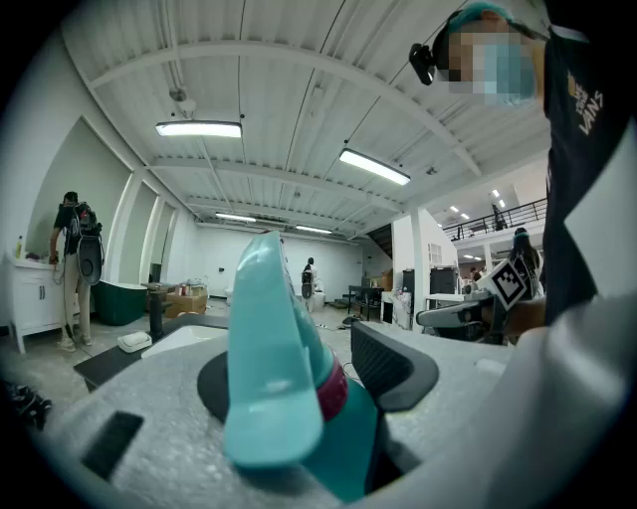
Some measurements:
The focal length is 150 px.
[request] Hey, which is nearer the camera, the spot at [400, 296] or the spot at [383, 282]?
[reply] The spot at [400, 296]
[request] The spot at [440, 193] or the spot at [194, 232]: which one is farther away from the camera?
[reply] The spot at [194, 232]
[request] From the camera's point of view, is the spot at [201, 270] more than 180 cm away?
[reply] Yes
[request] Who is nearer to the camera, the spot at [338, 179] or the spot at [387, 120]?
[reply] The spot at [387, 120]
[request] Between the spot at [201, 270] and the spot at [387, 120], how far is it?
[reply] 617 cm
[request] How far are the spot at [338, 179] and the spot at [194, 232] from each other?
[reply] 499 cm
